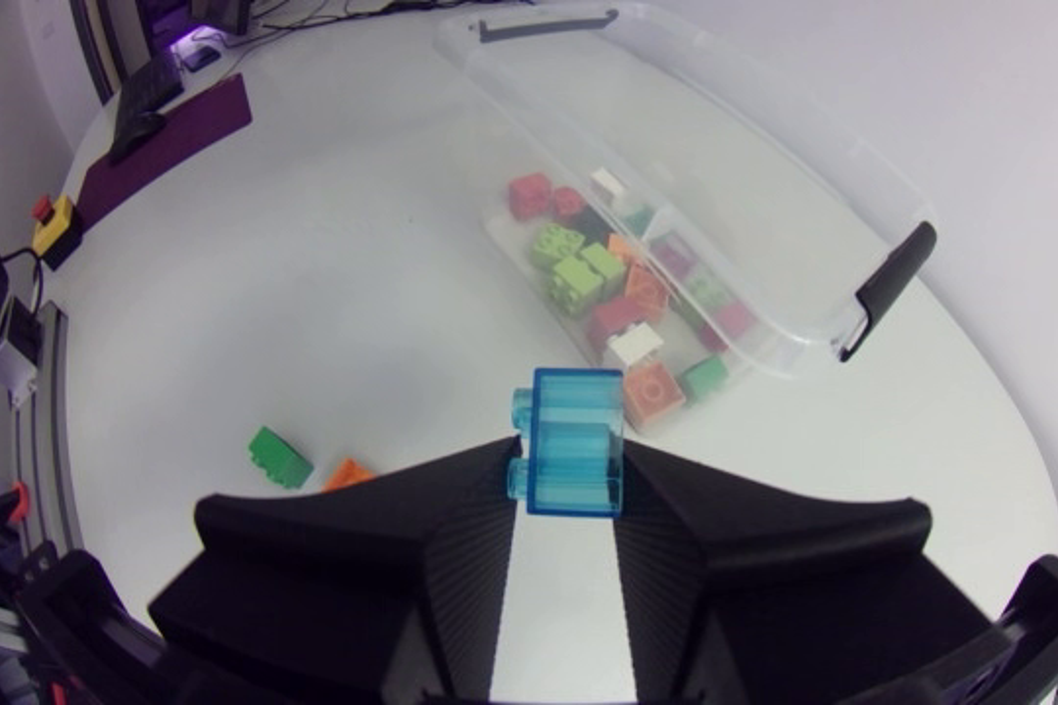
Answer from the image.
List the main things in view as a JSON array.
["translucent blue toy brick", "black gripper fingers", "clear plastic bin", "assorted toy bricks", "green toy brick", "orange toy brick", "white table", "keyboard", "mouse", "yellow box with red button"]
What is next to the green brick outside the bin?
an orange brick
Estimate the blue brick seen at x=571, y=443's real width, not how big it looks in the image.
2.0 centimetres
What's the overall length of the blue brick seen at x=571, y=443?
3.2 centimetres
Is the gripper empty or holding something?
holding something
